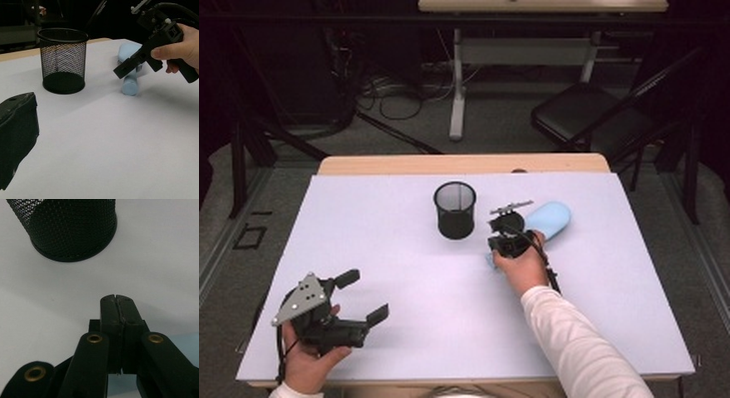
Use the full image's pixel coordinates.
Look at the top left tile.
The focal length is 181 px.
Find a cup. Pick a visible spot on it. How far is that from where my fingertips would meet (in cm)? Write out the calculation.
Where the fingertips would meet: at (127, 102), depth ≈ 11.2 cm
Cup: at (62, 58), depth ≈ 29.7 cm
Ahead = object depth - fingertip depth = 29.7 - 11.2 = 18.5 cm
Right of the fingertips ≈ -9.1 cm
Down from the fingertips ≈ -7.0 cm
Straight-line distance = √(ahead² + right² + down²) = √(18.5² + (-9.1)² + (-7.0)²) = 21.8 cm
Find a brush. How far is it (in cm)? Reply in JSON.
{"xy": [131, 83], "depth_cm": 34.9}
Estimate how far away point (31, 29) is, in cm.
165.2
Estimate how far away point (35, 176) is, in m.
0.194
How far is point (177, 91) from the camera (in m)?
0.404
